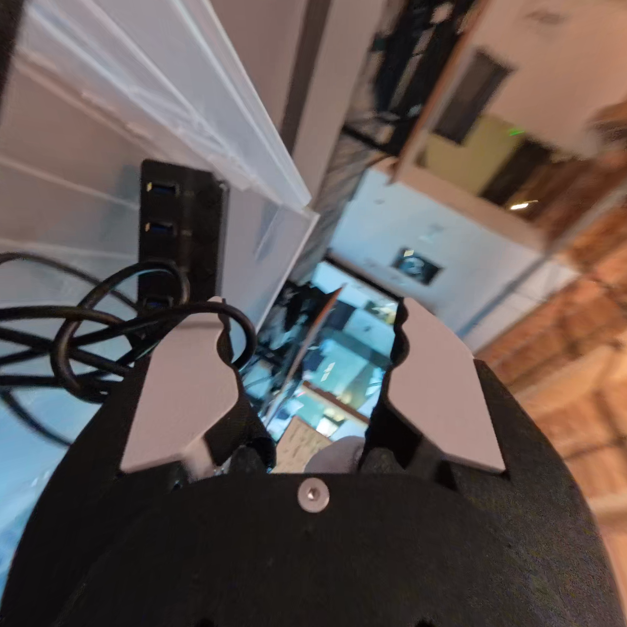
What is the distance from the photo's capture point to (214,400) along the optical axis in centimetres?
7.2

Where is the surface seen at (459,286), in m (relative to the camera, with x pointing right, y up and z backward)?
(2.477, 0.448, -4.488)

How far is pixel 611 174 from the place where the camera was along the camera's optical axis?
4.25m

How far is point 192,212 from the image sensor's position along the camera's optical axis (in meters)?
0.16

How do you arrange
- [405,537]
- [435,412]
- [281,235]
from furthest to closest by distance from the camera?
[281,235] → [435,412] → [405,537]

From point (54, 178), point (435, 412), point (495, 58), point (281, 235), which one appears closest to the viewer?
point (435, 412)

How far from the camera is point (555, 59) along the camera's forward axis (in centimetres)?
438.4

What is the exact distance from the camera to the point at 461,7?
41.40 inches

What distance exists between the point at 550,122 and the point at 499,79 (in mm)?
4949

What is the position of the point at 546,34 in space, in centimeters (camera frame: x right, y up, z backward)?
(376.5, 448.4, -427.0)

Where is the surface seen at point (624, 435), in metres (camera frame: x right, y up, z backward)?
(2.635, -1.037, -2.238)

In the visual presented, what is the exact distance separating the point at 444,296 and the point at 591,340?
198.5 centimetres

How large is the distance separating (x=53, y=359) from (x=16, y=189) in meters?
0.08

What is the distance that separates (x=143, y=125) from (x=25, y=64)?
0.169ft

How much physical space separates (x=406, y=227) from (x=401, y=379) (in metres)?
4.74

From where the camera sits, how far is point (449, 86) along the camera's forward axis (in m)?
1.49

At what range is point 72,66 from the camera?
10.9 centimetres

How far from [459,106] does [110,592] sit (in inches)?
94.01

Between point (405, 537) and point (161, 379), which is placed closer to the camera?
point (405, 537)

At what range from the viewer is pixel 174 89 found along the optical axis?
0.07 m

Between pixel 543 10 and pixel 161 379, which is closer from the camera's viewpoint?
pixel 161 379

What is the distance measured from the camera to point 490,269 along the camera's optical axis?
4.16m

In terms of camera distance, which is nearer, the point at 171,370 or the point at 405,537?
the point at 405,537
